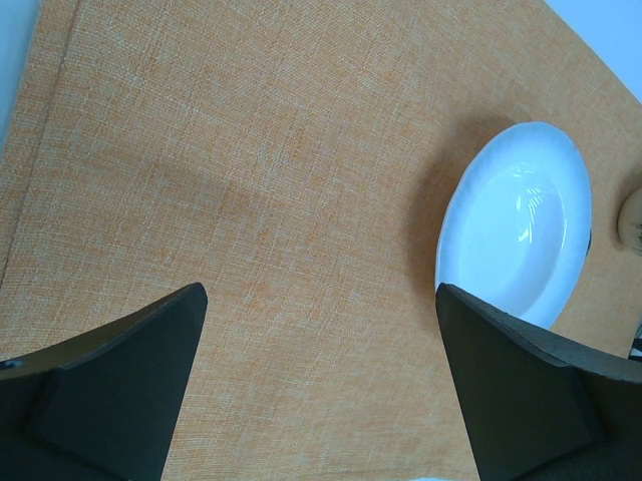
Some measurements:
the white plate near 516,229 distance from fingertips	28.7cm
